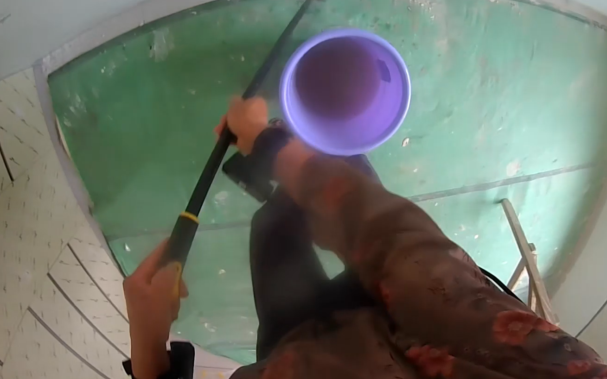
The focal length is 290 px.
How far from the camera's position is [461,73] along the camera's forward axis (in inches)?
35.55

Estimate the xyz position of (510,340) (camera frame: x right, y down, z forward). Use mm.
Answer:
(124, 97, 123)

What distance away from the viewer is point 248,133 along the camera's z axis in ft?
1.270

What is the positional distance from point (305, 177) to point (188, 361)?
30.7 centimetres

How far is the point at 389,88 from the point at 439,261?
671 millimetres

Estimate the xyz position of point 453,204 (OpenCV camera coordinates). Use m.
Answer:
(0.687, 0.074, 1.192)

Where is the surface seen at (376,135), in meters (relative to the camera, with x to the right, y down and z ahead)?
(0.212, -0.157, 0.809)

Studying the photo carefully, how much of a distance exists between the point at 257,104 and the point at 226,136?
6.8 centimetres

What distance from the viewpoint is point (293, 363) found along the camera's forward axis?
22.9 cm

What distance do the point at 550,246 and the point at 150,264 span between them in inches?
84.29

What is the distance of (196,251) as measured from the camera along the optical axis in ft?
4.799

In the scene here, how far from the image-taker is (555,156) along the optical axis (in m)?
1.066

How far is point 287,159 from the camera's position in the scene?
0.348 meters

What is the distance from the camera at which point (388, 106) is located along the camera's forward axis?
0.774 metres

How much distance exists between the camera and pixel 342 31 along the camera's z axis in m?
0.643

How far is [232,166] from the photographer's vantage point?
0.365 meters
